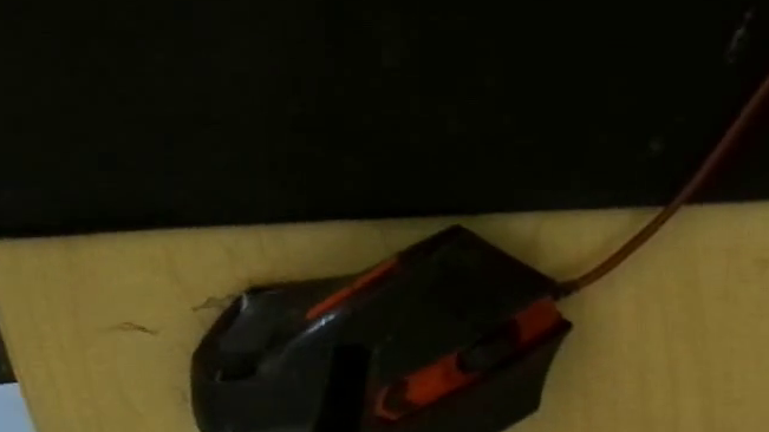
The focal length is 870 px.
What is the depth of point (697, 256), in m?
0.27
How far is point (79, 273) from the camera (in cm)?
26.1
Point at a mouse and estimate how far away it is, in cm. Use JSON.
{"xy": [449, 312], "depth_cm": 24.6}
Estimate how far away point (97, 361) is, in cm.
27.4
